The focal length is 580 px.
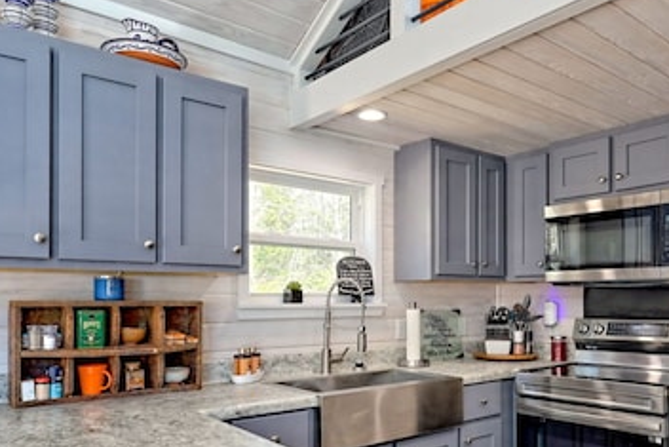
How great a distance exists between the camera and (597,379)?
2.60 metres

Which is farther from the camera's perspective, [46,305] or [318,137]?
[318,137]

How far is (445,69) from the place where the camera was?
218 cm

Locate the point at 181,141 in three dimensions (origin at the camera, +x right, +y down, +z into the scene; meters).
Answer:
(-0.57, -0.30, 2.39)

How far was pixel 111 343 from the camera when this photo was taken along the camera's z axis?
2334 mm

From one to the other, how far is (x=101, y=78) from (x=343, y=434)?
1.57m

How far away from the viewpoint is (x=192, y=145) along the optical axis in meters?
2.41

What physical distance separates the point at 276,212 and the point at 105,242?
39.5 inches

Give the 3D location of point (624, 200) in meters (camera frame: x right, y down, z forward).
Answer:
(1.44, -0.12, 2.72)

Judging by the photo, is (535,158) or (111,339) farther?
(535,158)

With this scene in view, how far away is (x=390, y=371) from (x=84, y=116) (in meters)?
1.76

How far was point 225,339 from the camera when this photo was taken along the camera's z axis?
2.70 m

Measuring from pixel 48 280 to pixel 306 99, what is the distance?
4.42ft

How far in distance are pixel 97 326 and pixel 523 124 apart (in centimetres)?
210

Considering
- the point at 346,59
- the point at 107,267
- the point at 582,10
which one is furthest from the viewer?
the point at 346,59

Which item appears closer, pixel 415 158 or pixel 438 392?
pixel 438 392

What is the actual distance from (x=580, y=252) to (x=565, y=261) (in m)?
0.11

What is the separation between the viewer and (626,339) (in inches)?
116

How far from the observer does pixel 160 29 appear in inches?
106

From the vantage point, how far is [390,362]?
314cm

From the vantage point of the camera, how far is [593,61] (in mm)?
2064

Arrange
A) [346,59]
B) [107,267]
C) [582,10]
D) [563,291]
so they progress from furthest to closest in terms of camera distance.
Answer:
1. [563,291]
2. [346,59]
3. [107,267]
4. [582,10]

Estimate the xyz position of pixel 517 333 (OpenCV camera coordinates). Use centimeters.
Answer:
(111, 66, 332)
